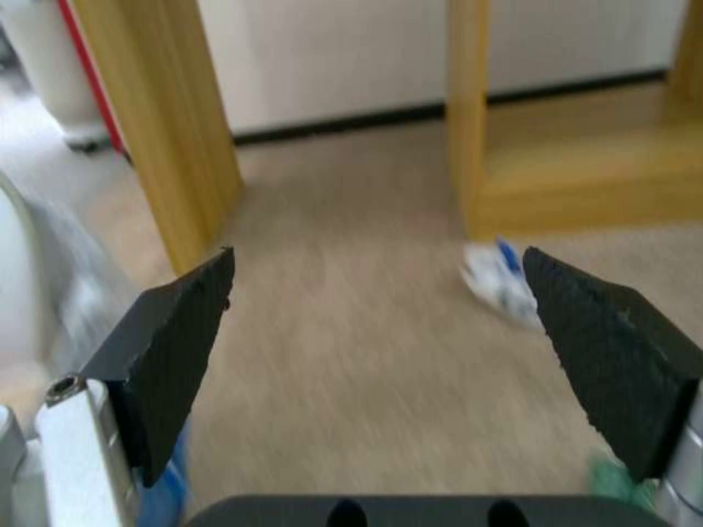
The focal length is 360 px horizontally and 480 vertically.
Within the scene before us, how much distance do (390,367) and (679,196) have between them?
0.59 meters

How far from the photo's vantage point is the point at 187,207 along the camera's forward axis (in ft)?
2.73

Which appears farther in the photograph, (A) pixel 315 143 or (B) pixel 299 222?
(A) pixel 315 143

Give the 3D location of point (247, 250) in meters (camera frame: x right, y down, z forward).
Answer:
(-0.262, -0.020, 0.907)

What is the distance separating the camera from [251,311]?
0.74m

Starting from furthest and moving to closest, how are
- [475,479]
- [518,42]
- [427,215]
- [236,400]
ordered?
[518,42], [427,215], [236,400], [475,479]

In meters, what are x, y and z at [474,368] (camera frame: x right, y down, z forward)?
(0.190, 0.124, 0.547)

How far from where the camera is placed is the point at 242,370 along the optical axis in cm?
62.9

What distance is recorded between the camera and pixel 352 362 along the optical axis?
59.9 cm

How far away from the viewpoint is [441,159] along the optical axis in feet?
3.51

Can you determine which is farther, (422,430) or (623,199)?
(623,199)

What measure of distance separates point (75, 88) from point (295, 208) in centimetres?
132.0

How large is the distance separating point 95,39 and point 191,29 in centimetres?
30.7

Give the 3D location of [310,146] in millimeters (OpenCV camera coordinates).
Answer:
(-154, -323, 1339)

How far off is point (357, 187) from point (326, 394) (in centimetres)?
57.9

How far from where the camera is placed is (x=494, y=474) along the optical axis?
1.432 feet

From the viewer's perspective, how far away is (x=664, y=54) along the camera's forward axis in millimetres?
1096

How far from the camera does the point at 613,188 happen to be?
662 mm

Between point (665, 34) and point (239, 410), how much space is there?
1.42 m

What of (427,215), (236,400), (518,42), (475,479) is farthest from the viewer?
(518,42)

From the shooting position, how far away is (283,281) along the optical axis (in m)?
0.79

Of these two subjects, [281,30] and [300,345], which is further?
[281,30]

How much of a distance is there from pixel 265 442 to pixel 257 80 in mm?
1056
